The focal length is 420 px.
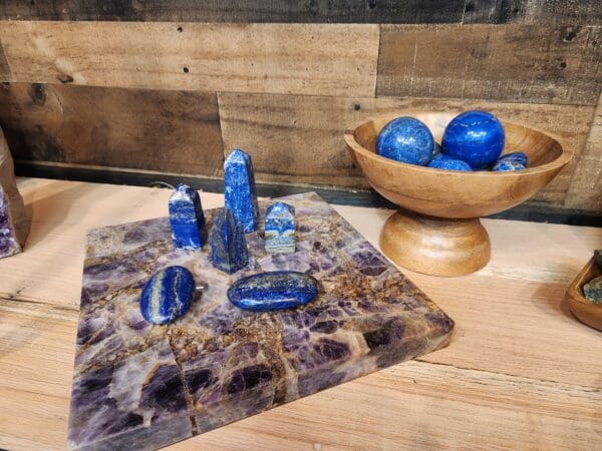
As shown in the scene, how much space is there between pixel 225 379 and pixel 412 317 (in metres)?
0.23

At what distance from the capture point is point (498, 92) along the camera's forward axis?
2.41 feet

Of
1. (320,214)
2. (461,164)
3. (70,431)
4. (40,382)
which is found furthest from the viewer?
(320,214)

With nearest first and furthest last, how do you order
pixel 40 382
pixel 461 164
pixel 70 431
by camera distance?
pixel 70 431 < pixel 40 382 < pixel 461 164

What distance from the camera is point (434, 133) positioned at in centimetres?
70

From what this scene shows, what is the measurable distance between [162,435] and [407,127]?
19.4 inches

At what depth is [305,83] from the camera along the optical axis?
2.63 ft

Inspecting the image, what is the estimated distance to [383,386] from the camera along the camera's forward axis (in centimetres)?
47

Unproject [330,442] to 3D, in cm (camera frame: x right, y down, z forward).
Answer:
(3, 21, 41)

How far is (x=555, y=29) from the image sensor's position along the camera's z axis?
678mm

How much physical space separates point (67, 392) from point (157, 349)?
0.35 ft

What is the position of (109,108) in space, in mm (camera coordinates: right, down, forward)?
(-419, -256, 917)

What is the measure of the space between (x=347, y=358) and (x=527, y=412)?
0.19 m

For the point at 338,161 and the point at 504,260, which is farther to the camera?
the point at 338,161

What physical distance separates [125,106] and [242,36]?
1.02ft

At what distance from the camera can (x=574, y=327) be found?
21.4 inches

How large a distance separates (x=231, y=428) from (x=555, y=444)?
0.32m

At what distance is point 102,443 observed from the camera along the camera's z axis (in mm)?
385

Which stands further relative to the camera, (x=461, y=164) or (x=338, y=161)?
(x=338, y=161)

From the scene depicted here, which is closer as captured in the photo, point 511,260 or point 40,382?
point 40,382

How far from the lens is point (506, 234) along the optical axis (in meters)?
0.76

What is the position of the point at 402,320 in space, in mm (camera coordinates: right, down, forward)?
(123, 115, 506)

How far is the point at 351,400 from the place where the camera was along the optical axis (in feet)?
1.48
